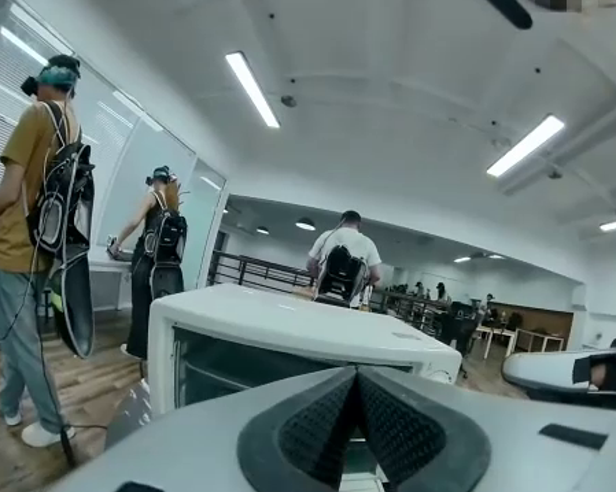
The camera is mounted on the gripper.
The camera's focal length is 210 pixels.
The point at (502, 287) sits 3394mm from the camera.
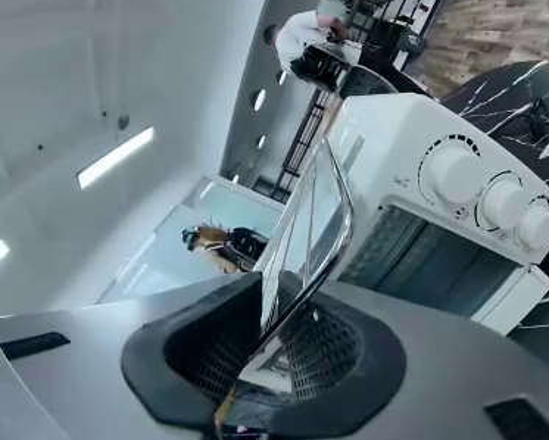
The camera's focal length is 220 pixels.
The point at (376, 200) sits 149mm from the camera.
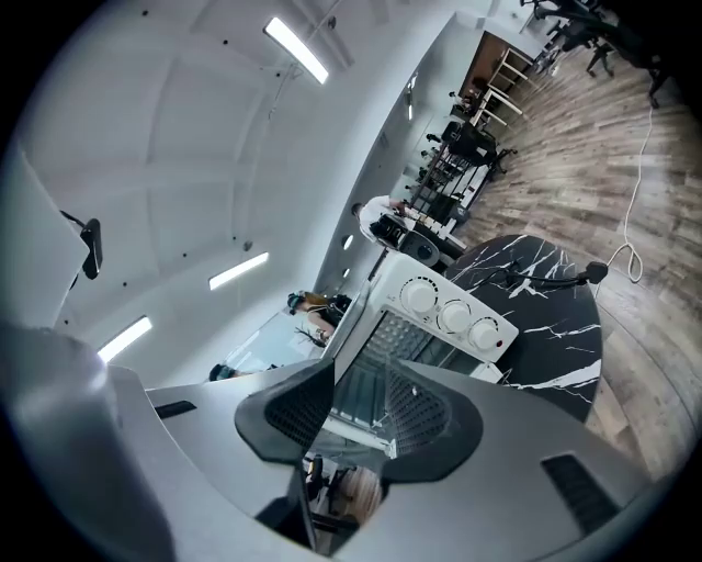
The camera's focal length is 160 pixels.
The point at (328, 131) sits 2512mm from the camera.
